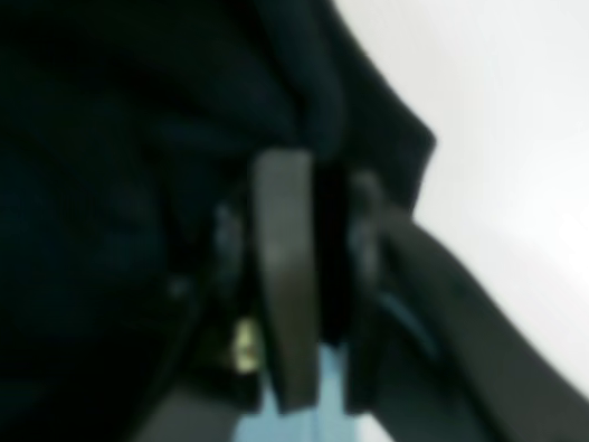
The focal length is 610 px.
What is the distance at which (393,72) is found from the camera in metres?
0.143

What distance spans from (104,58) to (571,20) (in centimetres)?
10.5

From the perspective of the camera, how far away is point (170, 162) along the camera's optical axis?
0.134 m

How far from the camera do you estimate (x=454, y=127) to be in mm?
141

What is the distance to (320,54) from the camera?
130 millimetres

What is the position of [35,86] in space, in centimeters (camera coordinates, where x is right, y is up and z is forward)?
(-5.7, 3.0, 13.9)

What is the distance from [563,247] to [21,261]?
121 millimetres

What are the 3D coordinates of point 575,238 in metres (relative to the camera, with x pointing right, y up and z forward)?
(0.064, -0.004, 0.136)

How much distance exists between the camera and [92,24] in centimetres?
13.8

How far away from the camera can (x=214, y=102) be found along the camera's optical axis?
0.133 m

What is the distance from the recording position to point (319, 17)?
0.131 metres

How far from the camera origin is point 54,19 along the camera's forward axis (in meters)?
0.139

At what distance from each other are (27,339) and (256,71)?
78mm

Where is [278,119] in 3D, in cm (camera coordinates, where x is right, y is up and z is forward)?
(-0.3, 2.2, 13.2)

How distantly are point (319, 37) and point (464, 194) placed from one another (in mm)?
48

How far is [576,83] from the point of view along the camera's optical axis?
0.453 ft

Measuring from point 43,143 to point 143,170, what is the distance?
0.93 inches
